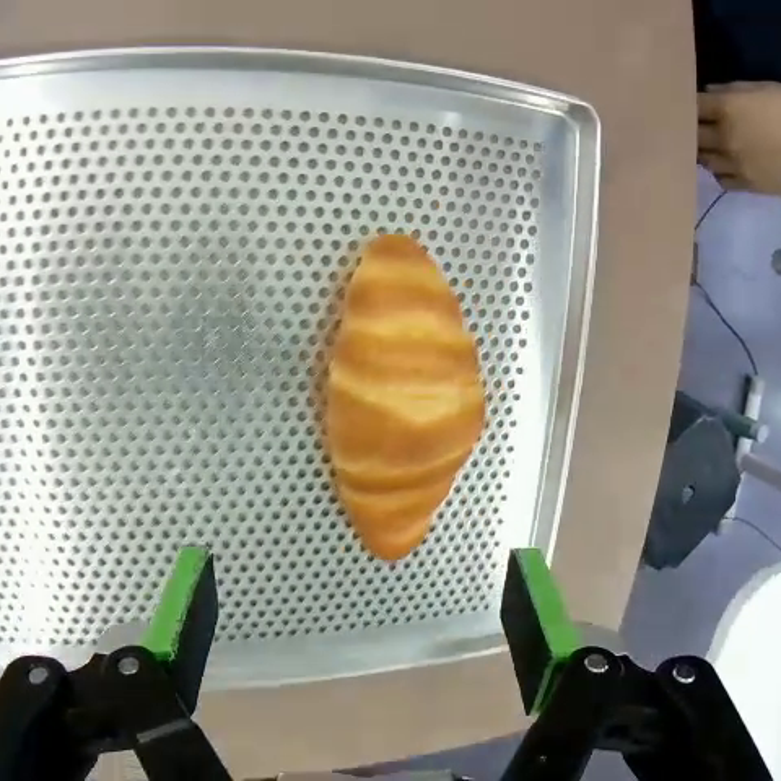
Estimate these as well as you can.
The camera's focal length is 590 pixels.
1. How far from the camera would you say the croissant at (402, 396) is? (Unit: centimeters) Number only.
22.6
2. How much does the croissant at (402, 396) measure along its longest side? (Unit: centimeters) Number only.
14.0
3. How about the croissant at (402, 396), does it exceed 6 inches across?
No
